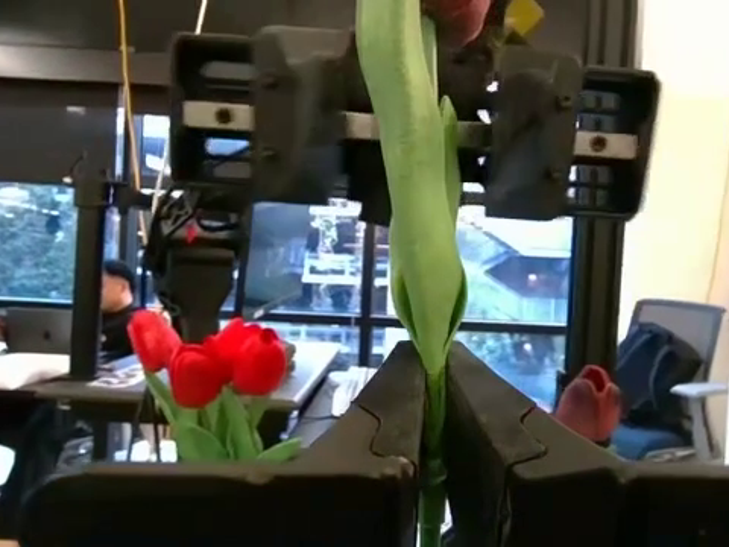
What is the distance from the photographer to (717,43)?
2660 mm

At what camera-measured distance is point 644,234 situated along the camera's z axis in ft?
9.139

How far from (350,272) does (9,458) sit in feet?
6.620

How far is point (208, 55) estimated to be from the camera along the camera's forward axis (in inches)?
7.32

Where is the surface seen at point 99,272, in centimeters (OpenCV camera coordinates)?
(-50.6, -0.1, 96.1)

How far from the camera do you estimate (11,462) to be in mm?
2177

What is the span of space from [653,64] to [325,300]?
7.988ft

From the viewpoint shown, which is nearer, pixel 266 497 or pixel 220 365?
pixel 266 497

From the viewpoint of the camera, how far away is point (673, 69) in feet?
8.898

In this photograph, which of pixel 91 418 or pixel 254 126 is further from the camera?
pixel 91 418

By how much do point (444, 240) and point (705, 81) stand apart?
11.179 ft

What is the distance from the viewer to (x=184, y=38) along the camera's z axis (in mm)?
181

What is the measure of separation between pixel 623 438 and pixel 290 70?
2.442 m

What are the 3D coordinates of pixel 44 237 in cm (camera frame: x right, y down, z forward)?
(-198.7, -22.2, 313.9)

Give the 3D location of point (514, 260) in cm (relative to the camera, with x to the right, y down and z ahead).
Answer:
(105.2, -9.0, 339.9)

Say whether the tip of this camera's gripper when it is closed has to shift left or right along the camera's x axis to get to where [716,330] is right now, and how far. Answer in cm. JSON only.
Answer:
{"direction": "right", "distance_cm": 154.9}

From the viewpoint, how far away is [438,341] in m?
0.097

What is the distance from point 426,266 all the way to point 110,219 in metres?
1.013

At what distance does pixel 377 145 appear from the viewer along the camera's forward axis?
0.189 meters

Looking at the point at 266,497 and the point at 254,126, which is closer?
the point at 266,497

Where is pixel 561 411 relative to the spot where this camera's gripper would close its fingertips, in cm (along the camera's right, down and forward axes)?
(10.8, 6.6, 19.2)

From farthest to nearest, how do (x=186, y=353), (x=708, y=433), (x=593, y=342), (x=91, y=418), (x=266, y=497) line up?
(x=708, y=433) > (x=91, y=418) > (x=593, y=342) > (x=186, y=353) > (x=266, y=497)

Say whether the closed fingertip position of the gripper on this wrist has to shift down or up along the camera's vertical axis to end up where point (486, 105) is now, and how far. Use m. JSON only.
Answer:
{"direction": "up", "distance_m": 0.085}

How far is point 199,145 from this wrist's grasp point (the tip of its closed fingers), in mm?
136

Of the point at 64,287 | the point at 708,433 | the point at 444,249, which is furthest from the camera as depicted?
the point at 64,287

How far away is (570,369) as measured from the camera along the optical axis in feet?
1.429

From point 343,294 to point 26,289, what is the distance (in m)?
1.970
